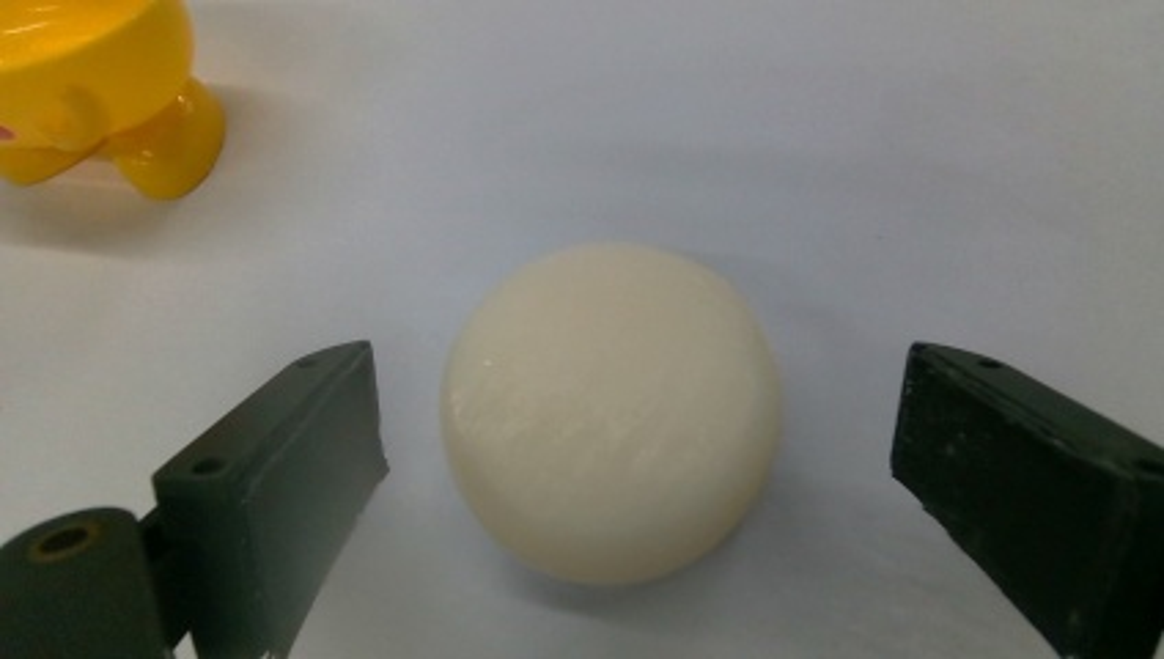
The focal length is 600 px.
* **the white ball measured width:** 0.062 metres
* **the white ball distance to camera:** 0.109 metres
